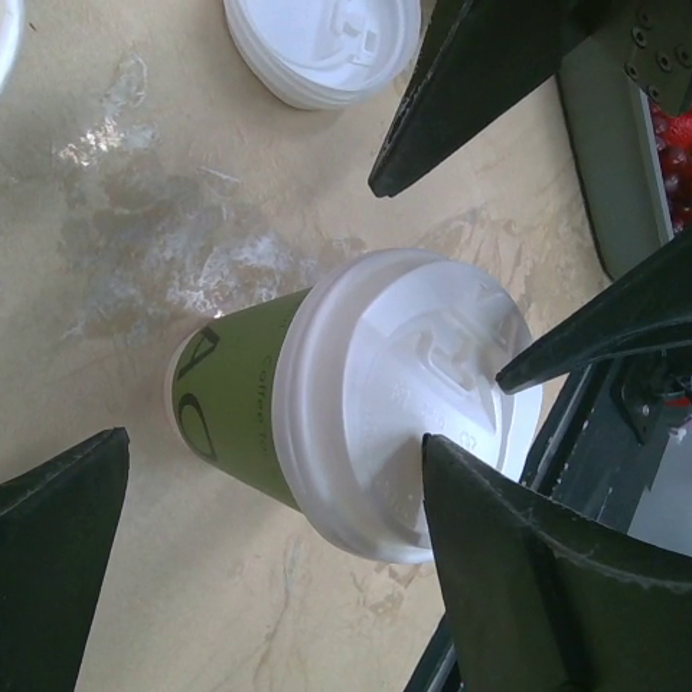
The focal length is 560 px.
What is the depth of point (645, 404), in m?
0.485
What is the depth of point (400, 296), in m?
0.143
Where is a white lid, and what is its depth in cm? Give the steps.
Pixel: (397, 346)
Edges: (355, 551), (451, 261)
Apparent span = √((451 - 355)² + (551 - 261)²) = 305 px
Physical span ≈ 8.0 cm
Depth = focal length · physical span / apparent span = 560 · 8.0 / 305 = 14.7 cm
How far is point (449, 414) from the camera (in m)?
0.152
